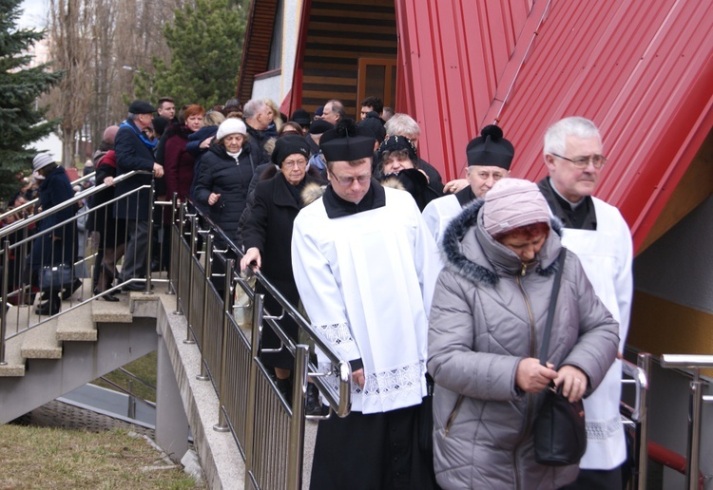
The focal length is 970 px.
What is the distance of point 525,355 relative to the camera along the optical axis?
3014 millimetres

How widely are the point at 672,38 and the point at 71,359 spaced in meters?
6.64

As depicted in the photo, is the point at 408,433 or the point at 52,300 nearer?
the point at 408,433

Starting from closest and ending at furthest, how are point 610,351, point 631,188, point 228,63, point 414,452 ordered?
1. point 610,351
2. point 414,452
3. point 631,188
4. point 228,63

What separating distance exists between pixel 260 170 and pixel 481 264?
413 cm

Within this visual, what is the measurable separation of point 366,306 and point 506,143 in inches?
46.7

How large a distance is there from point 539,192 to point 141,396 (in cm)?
1305

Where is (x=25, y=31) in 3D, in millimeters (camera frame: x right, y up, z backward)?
(-6411, 4130, -18734)

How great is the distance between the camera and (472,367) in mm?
2926

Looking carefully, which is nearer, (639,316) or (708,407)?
(708,407)

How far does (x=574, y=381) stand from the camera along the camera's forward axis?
291cm

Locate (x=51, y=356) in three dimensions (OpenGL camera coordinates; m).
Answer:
(-3.00, -1.10, -9.55)

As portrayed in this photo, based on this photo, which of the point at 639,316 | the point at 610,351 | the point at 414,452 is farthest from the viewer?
the point at 639,316

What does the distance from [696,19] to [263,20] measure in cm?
1744

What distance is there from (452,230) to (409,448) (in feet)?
3.26

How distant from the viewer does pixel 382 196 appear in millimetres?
3945

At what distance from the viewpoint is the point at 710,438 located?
388 centimetres

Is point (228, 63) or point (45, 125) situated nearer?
point (45, 125)

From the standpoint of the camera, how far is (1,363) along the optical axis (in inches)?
371

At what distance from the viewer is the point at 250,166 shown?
7.96 meters

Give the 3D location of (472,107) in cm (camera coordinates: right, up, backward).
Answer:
(102, 121, -852)

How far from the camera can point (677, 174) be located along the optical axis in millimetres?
5355

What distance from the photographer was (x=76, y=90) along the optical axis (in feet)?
125
